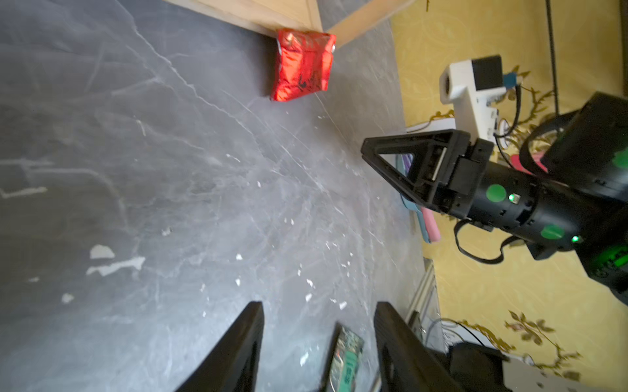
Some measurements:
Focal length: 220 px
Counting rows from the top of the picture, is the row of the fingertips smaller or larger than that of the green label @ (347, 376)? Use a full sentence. The row number is smaller for the fingertips.
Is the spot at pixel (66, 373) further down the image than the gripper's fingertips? Yes.
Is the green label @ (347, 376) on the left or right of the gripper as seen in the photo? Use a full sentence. Horizontally, the green label @ (347, 376) is offset from the gripper to the right.
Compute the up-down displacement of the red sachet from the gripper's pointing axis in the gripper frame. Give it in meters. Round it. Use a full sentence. Aligning the fingers with the red sachet, as seen in the wrist camera, takes a vertical move of 0.11 metres up.
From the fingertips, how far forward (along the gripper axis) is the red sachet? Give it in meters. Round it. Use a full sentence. Only counting the approach direction, the red sachet is forward of the fingertip plane by 0.17 metres.
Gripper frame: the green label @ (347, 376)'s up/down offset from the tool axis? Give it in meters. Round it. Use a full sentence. In the gripper frame, the vertical correction needed to align with the green label @ (347, 376) is 0.22 metres down.
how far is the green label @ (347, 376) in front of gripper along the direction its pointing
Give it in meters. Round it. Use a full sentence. The remaining forward travel before the fingers are even with the green label @ (347, 376) is 0.08 metres.
